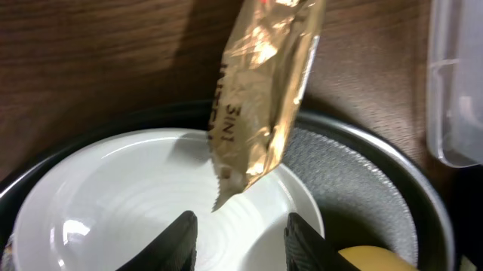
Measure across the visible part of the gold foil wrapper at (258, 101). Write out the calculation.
True size ≈ 4.0 cm
Edge pixels: (216, 90), (297, 112)
Size in the image = √((297 - 216)² + (112 - 90)²) = 84 px
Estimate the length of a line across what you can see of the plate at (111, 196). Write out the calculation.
True size ≈ 16.3 cm
Edge pixels: (26, 199), (313, 199)
Size in the image = 313 - 26 = 287 px
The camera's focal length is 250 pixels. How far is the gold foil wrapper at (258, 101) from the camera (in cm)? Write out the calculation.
Distance from the camera = focal length × true size / size in the image = 250 × 4.0 / 84 = 11.9 cm
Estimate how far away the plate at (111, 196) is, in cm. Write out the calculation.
Distance from the camera = focal length × true size / size in the image = 250 × 16.3 / 287 = 14.2 cm
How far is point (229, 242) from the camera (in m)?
0.175
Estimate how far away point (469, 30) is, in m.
0.136
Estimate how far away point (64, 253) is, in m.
0.157
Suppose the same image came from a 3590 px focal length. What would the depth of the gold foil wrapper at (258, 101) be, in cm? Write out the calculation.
Distance from the camera = focal length × true size / size in the image = 3590 × 4.0 / 84 = 171.0 cm
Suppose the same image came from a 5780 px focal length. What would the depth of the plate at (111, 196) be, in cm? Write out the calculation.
Distance from the camera = focal length × true size / size in the image = 5780 × 16.3 / 287 = 328.3 cm
